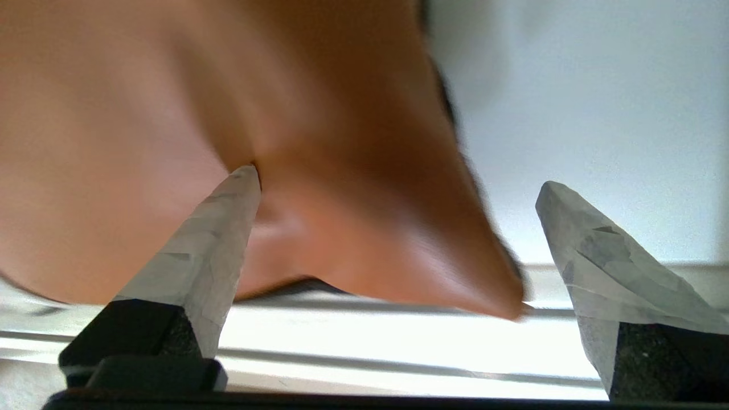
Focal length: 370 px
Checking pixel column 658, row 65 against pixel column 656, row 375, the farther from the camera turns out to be pixel column 658, row 65.
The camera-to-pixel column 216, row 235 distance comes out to 9.2 cm.
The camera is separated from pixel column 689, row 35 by 15.0 cm.
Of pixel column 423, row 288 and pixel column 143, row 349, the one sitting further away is pixel column 423, row 288.
